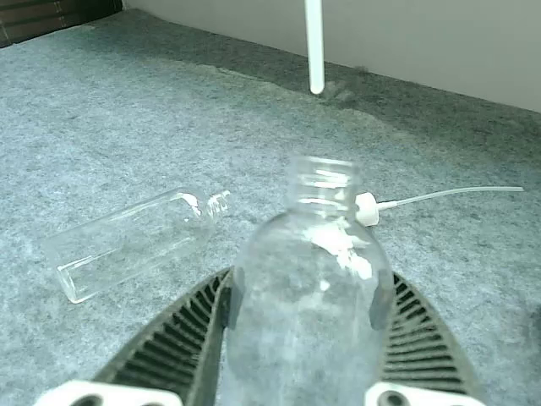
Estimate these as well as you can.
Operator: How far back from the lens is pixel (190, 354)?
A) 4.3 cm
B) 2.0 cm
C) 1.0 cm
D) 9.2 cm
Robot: D
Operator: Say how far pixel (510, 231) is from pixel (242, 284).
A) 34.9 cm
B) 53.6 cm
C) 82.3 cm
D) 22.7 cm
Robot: D
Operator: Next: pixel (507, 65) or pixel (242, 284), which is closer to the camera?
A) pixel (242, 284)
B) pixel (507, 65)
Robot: A
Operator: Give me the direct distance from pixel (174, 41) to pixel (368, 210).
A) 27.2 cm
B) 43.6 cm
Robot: B
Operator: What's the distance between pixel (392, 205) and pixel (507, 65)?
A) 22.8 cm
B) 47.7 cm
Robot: A
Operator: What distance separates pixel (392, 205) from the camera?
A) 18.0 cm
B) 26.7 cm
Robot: B
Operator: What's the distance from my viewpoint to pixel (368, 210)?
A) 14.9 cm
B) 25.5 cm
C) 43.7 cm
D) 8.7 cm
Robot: B
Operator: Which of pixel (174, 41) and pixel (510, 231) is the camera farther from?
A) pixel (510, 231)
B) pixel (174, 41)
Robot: B
